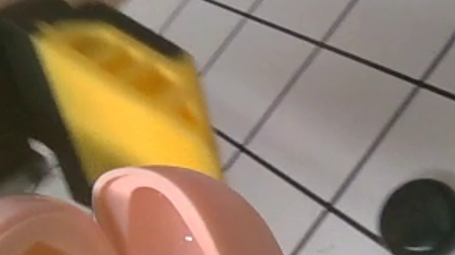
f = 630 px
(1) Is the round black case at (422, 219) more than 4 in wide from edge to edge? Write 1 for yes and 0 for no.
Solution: 0
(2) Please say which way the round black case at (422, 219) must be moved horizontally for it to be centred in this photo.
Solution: left
